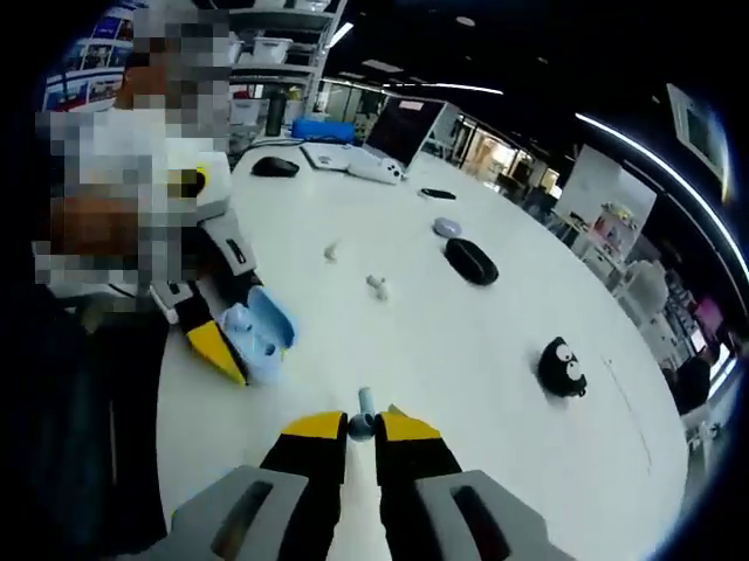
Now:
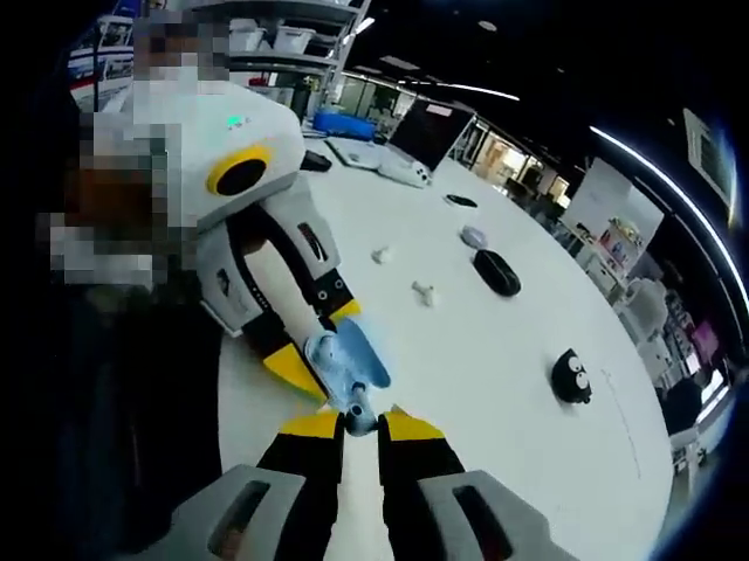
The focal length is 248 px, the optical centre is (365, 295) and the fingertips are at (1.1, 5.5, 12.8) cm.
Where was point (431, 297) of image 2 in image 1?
[384, 290]
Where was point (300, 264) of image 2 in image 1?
[226, 268]
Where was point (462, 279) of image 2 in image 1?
[430, 271]
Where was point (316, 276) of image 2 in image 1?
[236, 274]
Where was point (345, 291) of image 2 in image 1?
[258, 285]
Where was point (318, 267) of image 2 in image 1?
[239, 268]
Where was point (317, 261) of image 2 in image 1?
[239, 264]
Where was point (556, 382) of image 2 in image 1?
[542, 374]
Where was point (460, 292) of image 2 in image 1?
[427, 284]
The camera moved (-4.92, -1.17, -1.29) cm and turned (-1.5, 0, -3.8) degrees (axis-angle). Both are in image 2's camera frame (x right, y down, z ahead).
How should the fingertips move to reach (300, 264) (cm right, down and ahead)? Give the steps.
Same point in image 1: (226, 268)
Lens distortion: too large to triangulate
Depth by eye ≈ 14.0 cm
Right of the camera = (x - centre x) × depth / focal length = (300 - 365) × 14.0 / 248 = -3.7 cm
Down from the camera = (y - centre y) × depth / focal length = (264 - 295) × 14.0 / 248 = -1.8 cm
From the fingertips = (right, down, depth) - fingertips = (-3.7, -1.8, 14.0) - (1.1, 5.5, 12.8) = (-4.8, -7.3, 1.2) cm
Between the fingers? no
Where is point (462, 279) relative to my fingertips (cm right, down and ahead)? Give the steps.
Same point in image 1: (430, 271)
Lens distortion: too large to triangulate
Depth by eye ≈ 31.6 cm
Right of the camera ≈ 13.2 cm
Down from the camera ≈ -2.1 cm
From the fingertips = (right, down, depth) - fingertips = (13.2, -2.1, 31.6) - (1.1, 5.5, 12.8) = (12.1, -7.6, 18.8) cm
Between the fingers? no
